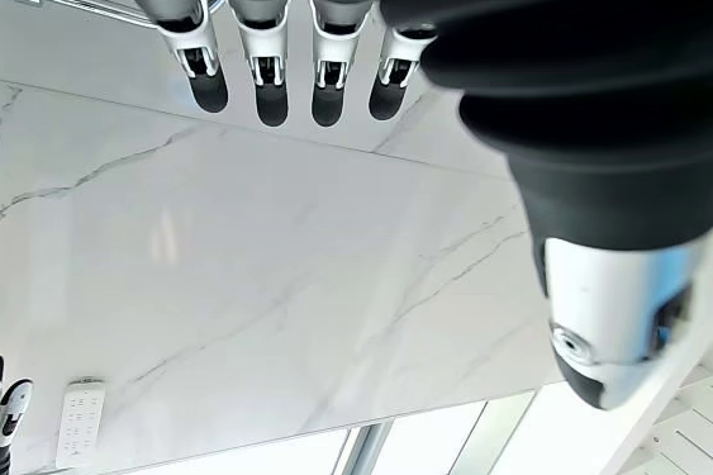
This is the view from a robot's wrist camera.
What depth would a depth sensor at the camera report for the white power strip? 64.0 centimetres
